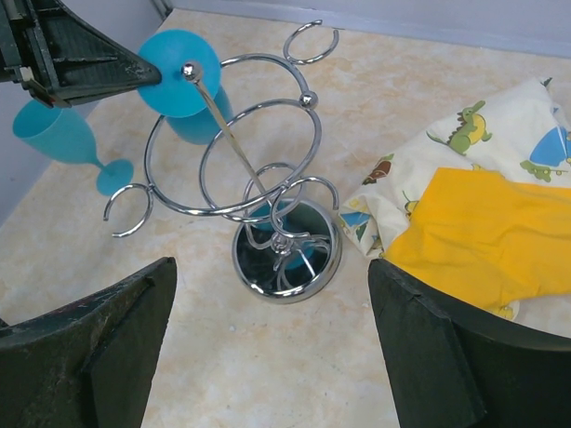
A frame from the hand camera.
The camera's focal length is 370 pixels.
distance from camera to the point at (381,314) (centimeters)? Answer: About 13.2 centimeters from the camera.
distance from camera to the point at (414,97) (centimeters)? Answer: About 54.9 centimeters from the camera.
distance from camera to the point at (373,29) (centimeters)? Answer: About 63.3 centimeters from the camera.
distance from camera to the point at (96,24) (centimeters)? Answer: About 74.9 centimeters from the camera.
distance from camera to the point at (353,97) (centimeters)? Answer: About 57.7 centimeters from the camera.
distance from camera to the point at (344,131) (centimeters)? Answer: About 55.3 centimeters from the camera.
